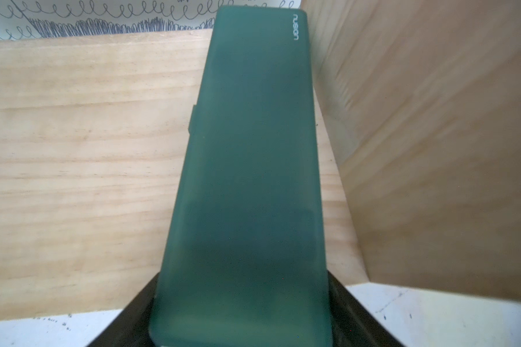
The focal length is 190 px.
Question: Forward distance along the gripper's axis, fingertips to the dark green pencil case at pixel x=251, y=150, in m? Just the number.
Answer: 0.027

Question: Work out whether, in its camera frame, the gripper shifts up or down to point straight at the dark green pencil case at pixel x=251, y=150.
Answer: up

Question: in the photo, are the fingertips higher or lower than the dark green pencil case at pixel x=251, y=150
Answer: lower

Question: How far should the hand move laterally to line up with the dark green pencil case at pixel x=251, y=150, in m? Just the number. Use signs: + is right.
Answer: 0.005

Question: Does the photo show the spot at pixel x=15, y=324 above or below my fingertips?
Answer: below

